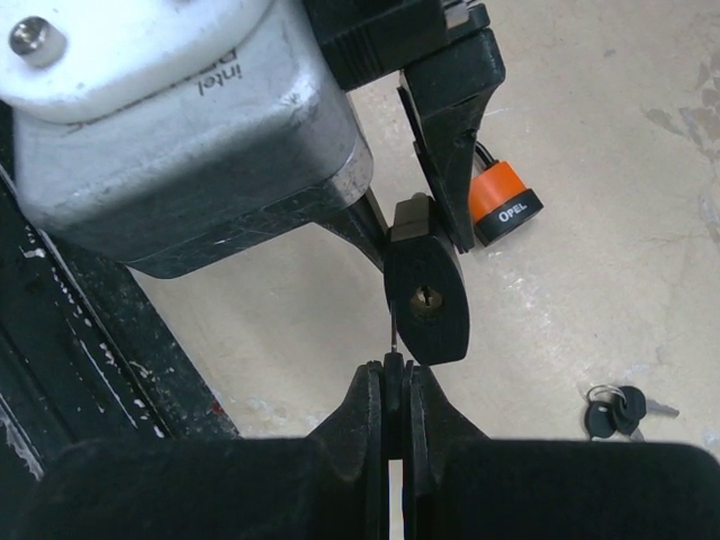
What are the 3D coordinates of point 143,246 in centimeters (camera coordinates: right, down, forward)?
(-3.0, -0.3, 7.1)

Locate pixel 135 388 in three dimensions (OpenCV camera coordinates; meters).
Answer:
(-0.134, 0.072, 0.305)

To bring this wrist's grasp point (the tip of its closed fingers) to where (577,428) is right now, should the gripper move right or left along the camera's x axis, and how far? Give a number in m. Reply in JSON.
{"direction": "right", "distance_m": 0.133}

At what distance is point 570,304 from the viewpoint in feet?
1.062

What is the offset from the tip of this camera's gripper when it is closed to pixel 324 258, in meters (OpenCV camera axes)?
(-0.034, -0.036, 0.175)

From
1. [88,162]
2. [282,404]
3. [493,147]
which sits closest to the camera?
[88,162]

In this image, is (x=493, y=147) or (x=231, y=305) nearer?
(x=231, y=305)

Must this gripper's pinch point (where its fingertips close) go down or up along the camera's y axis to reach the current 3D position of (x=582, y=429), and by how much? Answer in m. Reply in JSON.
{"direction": "down", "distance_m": 0.078}

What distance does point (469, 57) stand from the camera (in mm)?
107

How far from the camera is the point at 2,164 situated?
323mm

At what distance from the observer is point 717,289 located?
12.99 inches

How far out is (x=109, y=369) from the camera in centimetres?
30.3

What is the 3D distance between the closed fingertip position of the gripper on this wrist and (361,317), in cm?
17.0

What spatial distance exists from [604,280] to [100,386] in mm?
331

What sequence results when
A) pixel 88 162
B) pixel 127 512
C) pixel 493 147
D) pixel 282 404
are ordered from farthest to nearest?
pixel 493 147 → pixel 282 404 → pixel 88 162 → pixel 127 512

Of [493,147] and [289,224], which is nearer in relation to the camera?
[289,224]

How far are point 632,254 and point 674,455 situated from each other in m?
0.347

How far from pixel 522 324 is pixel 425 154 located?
0.654 feet

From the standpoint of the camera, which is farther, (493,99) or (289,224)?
(493,99)

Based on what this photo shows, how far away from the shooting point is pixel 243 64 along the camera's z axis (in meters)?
0.059

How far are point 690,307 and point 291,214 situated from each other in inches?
13.95

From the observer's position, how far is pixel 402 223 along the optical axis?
19.0 centimetres

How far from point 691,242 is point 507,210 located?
0.495 feet

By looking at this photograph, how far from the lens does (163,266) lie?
7.8 cm

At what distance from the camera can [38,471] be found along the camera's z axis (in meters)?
0.288

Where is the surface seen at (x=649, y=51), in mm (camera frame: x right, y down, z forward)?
(223, -169, 357)

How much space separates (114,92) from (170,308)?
0.887ft
